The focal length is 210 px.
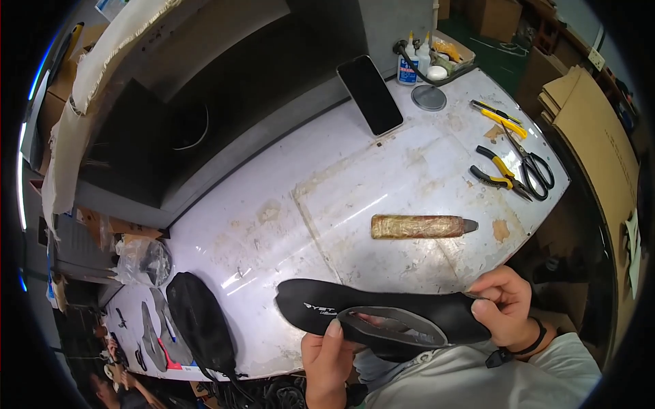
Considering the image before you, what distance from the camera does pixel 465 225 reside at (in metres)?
0.307

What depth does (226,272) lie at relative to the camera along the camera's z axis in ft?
1.322

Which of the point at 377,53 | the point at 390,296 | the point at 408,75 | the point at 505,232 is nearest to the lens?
the point at 390,296

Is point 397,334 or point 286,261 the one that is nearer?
point 397,334

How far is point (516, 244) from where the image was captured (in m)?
0.276

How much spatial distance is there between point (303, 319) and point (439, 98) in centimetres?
49.3

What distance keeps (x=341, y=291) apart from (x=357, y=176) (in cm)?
23.1

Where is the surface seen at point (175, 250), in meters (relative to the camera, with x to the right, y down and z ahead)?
(-0.452, 0.144, 0.461)

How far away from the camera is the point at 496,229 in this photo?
11.66 inches

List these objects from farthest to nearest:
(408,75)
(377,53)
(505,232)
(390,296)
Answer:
(408,75) → (377,53) → (505,232) → (390,296)

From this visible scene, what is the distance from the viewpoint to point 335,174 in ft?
1.330

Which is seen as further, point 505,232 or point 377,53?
point 377,53

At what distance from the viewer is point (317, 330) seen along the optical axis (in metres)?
0.223

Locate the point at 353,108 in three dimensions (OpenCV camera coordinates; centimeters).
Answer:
(4.3, -20.4, 43.5)

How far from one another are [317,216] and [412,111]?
29.9 centimetres

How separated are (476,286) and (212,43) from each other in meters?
0.891

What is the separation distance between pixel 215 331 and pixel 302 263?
0.813 feet

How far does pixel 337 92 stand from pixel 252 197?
0.288 meters

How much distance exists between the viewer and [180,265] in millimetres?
441

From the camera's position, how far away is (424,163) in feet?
1.197

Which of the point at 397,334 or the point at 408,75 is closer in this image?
the point at 397,334

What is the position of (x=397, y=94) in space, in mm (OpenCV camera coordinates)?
(145, -244, 425)

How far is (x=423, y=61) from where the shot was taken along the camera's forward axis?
0.358m
